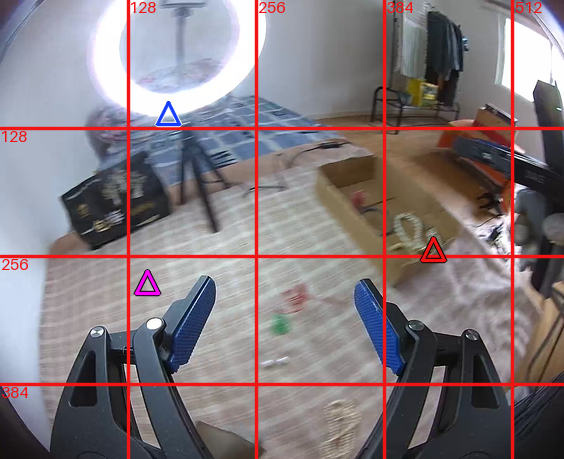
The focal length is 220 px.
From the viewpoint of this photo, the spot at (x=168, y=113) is 27.8 cm away.
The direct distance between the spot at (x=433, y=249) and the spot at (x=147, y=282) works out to 49.3 cm.
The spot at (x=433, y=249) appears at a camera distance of 31.2 cm.
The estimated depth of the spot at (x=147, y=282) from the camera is 30.4 cm.
